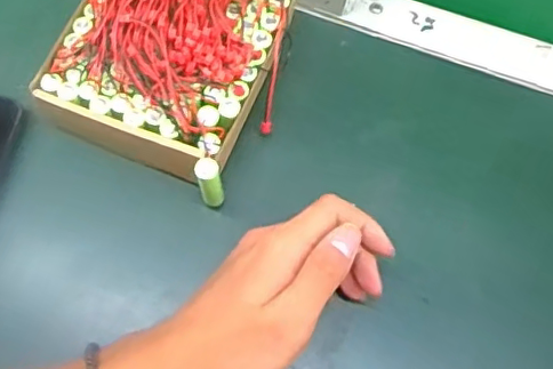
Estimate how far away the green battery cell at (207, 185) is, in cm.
41.7
